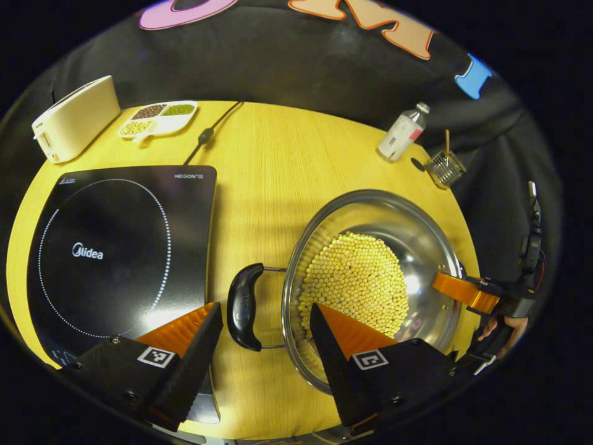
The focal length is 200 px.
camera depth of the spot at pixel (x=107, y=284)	11 centimeters
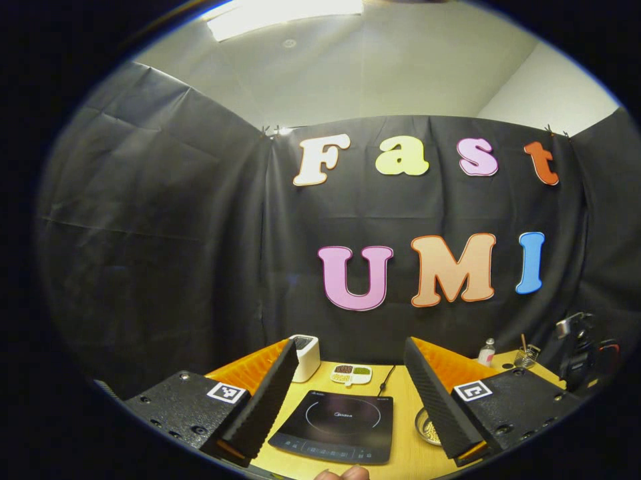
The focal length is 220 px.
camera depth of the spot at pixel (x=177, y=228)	60 centimeters
